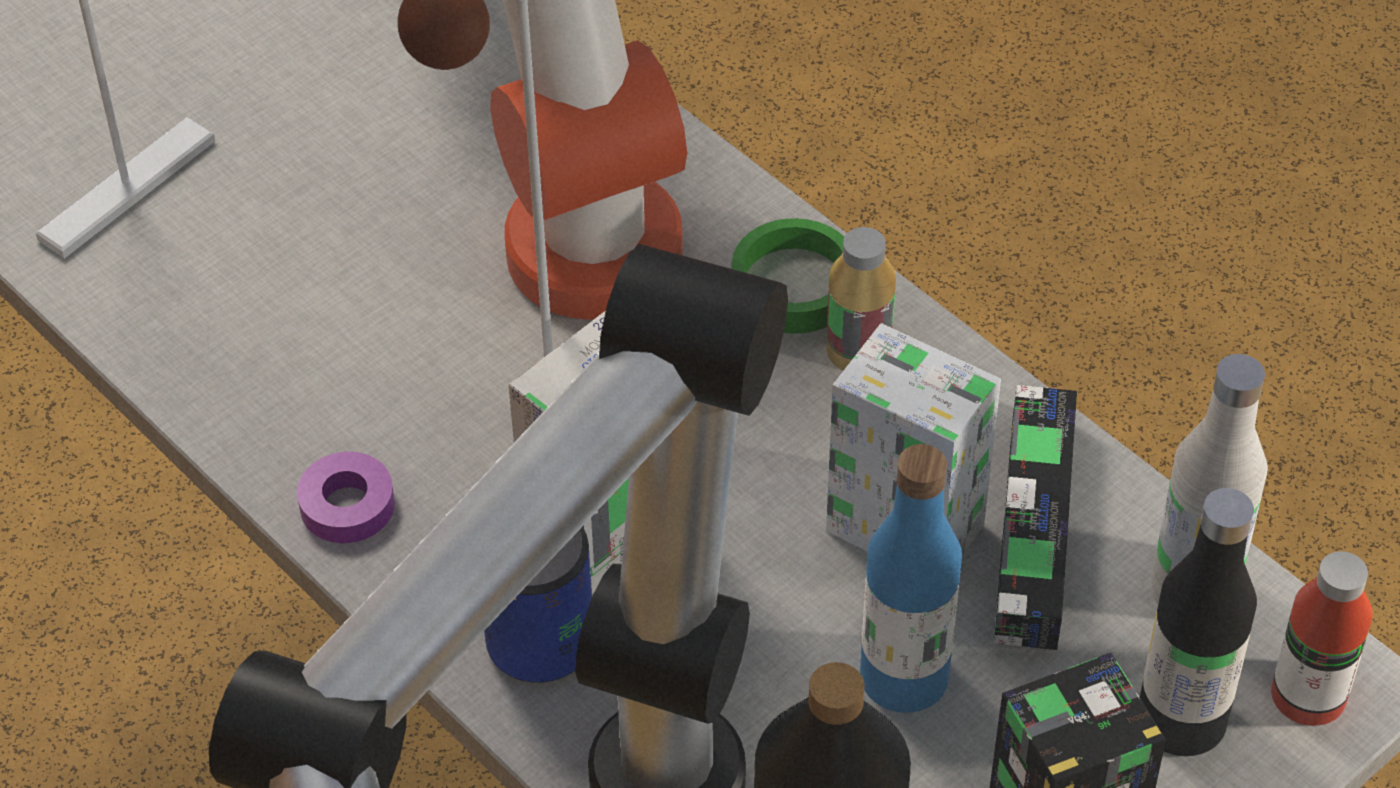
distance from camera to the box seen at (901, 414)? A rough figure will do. 1.9 m
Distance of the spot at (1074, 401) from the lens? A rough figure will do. 2.0 m
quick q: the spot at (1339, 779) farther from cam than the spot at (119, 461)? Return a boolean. false
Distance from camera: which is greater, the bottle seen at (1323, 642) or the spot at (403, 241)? the spot at (403, 241)
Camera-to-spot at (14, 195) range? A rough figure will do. 2.2 m
